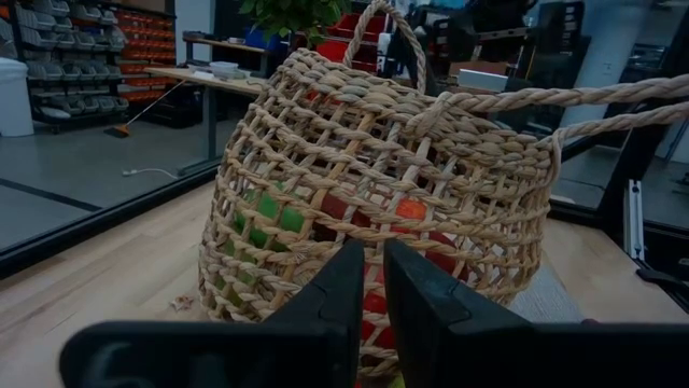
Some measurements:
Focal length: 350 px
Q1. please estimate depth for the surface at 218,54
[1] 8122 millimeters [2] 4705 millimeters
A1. [2] 4705 millimeters

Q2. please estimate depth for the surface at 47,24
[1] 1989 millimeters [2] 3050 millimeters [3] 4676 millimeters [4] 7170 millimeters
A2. [2] 3050 millimeters

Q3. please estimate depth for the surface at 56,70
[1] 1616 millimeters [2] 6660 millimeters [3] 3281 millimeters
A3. [3] 3281 millimeters

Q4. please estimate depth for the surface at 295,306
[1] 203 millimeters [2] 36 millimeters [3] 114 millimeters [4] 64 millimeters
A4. [4] 64 millimeters

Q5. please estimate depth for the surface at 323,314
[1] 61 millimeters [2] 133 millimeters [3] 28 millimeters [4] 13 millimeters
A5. [1] 61 millimeters

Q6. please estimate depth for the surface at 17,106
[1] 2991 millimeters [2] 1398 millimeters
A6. [1] 2991 millimeters

